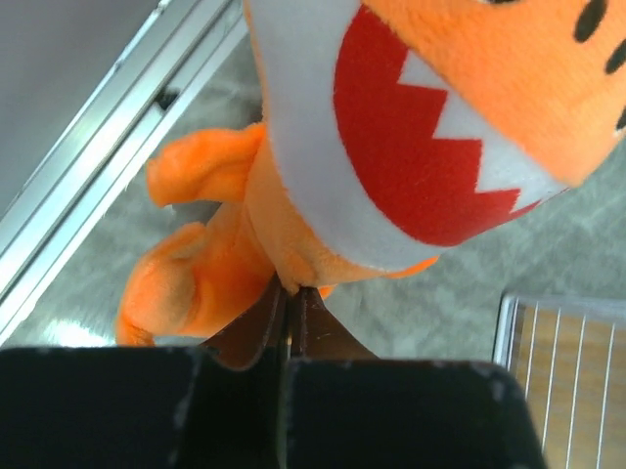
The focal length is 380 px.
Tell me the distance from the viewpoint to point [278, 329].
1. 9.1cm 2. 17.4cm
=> 1.
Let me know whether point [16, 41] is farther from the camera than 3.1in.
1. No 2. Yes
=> 2.
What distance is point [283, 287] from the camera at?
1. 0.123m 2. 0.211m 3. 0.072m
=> 1.
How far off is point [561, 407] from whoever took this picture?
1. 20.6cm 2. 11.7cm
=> 1.
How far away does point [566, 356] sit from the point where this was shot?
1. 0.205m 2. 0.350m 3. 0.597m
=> 1.
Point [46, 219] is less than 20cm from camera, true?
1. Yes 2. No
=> 1.
